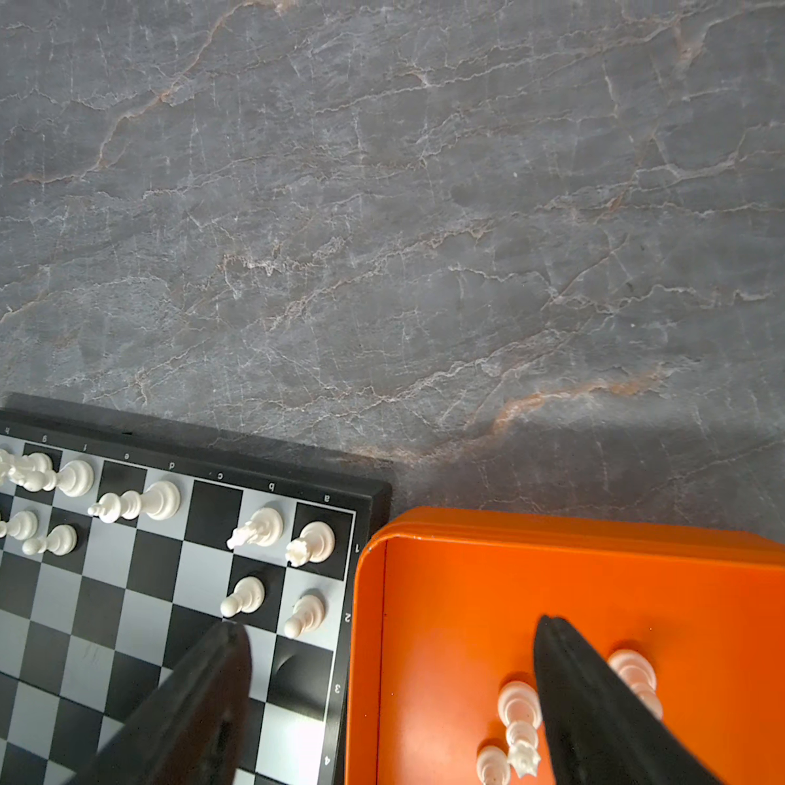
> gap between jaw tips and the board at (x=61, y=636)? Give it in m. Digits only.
0.26
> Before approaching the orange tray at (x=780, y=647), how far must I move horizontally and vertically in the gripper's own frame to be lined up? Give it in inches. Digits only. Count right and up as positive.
[7, -3]
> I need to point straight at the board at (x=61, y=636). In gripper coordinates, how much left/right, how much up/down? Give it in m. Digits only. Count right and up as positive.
[-0.19, -0.15]
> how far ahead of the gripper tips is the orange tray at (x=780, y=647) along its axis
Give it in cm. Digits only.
6
